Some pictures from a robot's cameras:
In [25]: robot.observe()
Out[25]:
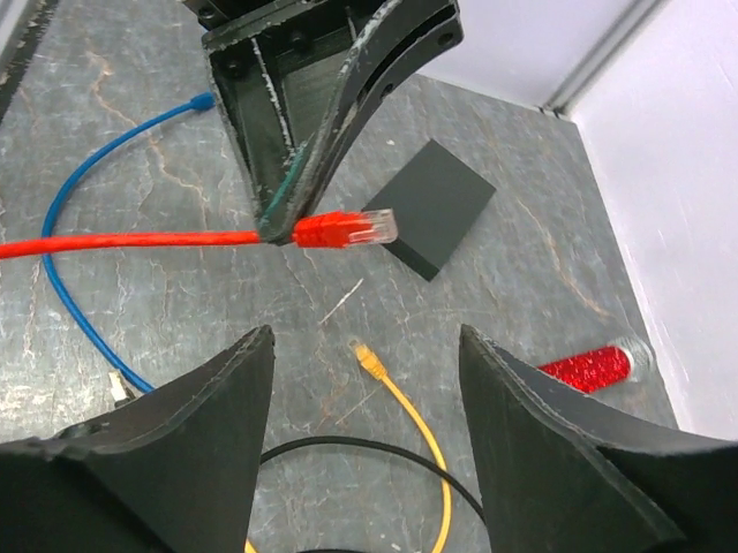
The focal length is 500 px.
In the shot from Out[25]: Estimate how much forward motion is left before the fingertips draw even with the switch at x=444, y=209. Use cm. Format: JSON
{"answer_cm": 31.9}
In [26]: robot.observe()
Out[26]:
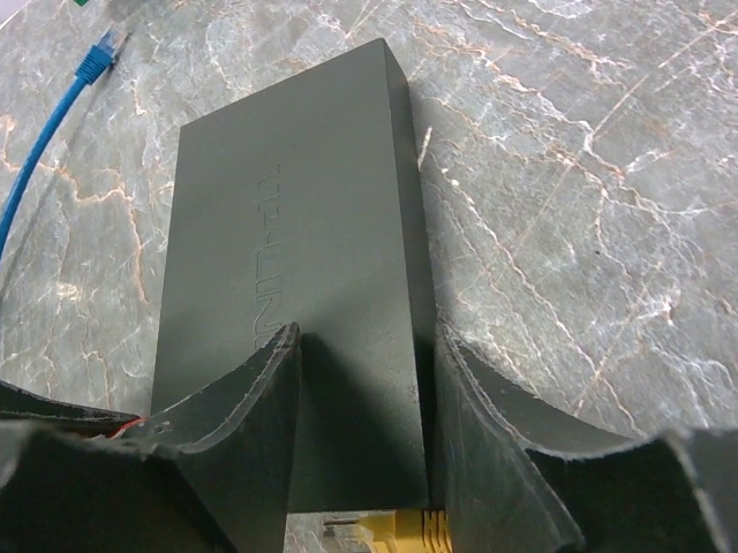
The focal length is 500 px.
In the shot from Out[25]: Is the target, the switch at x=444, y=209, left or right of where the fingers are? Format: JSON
{"answer": "right"}
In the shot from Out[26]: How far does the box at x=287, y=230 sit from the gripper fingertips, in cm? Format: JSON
{"answer_cm": 4.7}
